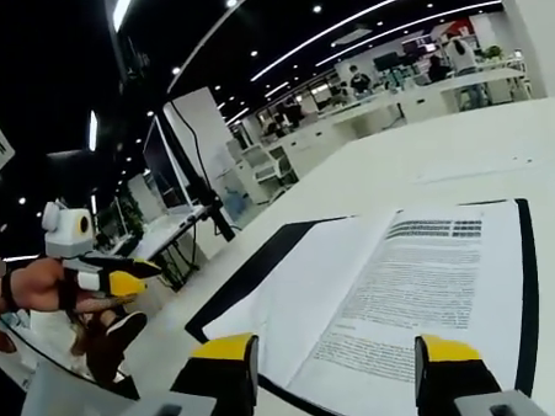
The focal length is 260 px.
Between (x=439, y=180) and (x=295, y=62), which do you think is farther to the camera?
(x=295, y=62)

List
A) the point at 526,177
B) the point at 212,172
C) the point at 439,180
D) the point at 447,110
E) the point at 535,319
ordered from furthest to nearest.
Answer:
the point at 212,172 → the point at 447,110 → the point at 439,180 → the point at 526,177 → the point at 535,319

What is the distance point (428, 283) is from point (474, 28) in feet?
24.849

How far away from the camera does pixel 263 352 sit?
0.256 metres

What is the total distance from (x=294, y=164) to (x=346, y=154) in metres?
2.125

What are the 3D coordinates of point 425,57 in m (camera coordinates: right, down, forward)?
(2.603, -2.972, 3.757)

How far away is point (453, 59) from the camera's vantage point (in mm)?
3045

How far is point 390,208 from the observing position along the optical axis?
40.3cm

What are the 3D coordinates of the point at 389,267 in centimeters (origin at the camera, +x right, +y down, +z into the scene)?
(12.6, 6.8, 27.0)

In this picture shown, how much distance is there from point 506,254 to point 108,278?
1.511 ft

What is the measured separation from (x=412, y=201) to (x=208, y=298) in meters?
0.416

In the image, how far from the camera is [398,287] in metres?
0.236

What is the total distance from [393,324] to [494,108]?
35.19 inches

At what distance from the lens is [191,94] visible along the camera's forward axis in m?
4.672

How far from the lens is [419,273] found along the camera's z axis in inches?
9.21

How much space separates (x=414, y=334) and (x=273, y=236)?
0.414m

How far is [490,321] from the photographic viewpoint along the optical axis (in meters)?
0.137

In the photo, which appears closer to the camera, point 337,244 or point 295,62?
point 337,244

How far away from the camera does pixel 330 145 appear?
8.695 ft

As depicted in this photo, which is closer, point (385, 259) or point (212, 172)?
point (385, 259)

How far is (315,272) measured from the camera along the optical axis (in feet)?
1.154

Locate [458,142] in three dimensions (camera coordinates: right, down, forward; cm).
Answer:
(43.8, -17.6, 51.9)

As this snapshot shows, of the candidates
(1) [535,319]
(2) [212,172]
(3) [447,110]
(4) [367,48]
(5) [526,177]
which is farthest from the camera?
(4) [367,48]
